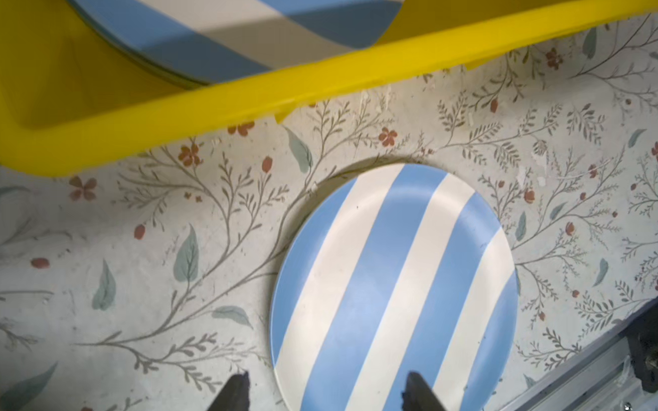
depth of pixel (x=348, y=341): 236 millimetres
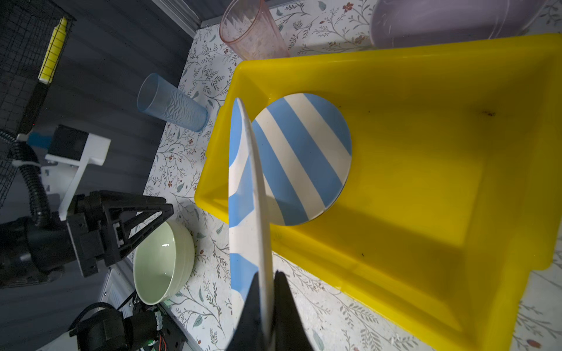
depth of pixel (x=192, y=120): 483 millimetres
